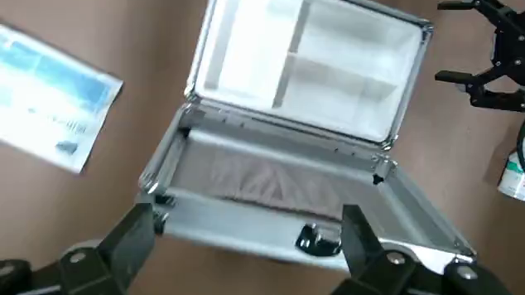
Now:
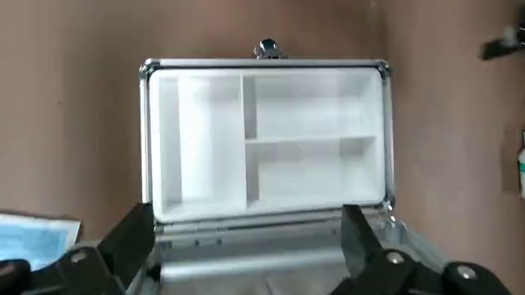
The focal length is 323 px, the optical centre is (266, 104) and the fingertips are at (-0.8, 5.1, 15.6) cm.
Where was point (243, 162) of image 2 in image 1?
[280, 70]
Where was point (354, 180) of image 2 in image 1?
[365, 117]
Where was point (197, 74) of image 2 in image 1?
out of view
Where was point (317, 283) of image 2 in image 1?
[314, 183]
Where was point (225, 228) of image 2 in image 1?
[250, 117]
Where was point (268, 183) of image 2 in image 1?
[293, 95]
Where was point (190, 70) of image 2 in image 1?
out of view
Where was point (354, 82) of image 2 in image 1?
[396, 33]
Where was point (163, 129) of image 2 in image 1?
[222, 21]
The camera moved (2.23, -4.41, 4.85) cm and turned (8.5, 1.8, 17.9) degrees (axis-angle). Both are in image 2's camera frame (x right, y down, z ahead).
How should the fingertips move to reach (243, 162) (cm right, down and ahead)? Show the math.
In image 1: (280, 70)
Lens distortion: small
With the camera's turn undone = (280, 70) rotated by (-8.5, -1.8, -17.9) degrees = (266, 116)
Disparity in y = 116 - 162 = -46 px
Pixels from centre = 116 - 104 = 12 px
Depth = (focal length * move down - pixels from centre * move ahead) / disparity = (323 * (-4.41) - 12 * 4.85) / (-46) = (-1424.43 - 58.2) / (-46) = -1482.63 / (-46) = 32.2 cm
Right of the camera = (x - centre x) * depth / focal length = (243 - 266) * 32.2 / 323 = -2.3 cm
Down from the camera = (y - centre y) * depth / focal length = (162 - 104) * 32.2 / 323 = 5.8 cm
From the fingertips = (right, down, depth) - fingertips = (-2.3, 5.8, 32.2) - (-0.8, 5.1, 15.6) = (-1.5, 0.7, 16.6) cm
Between the fingers? no
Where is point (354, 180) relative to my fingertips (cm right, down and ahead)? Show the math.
In image 1: (365, 117)
Lens distortion: small
With the camera's turn undone = (365, 117) rotated by (-8.5, -1.8, -17.9) degrees = (362, 135)
Disparity in y = 135 - 180 = -45 px
Pixels from centre = 135 - 104 = 31 px
Depth = (focal length * move down - pixels from centre * move ahead) / disparity = (323 * (-4.41) - 31 * 4.85) / (-45) = (-1424.43 - 150.35) / (-45) = -1574.78 / (-45) = 35.0 cm
Right of the camera = (x - centre x) * depth / focal length = (354 - 266) * 35.0 / 323 = 9.5 cm
Down from the camera = (y - centre y) * depth / focal length = (180 - 104) * 35.0 / 323 = 8.2 cm
From the fingertips = (right, down, depth) - fingertips = (9.5, 8.2, 35.0) - (-0.8, 5.1, 15.6) = (10.3, 3.1, 19.4) cm
Between the fingers? no
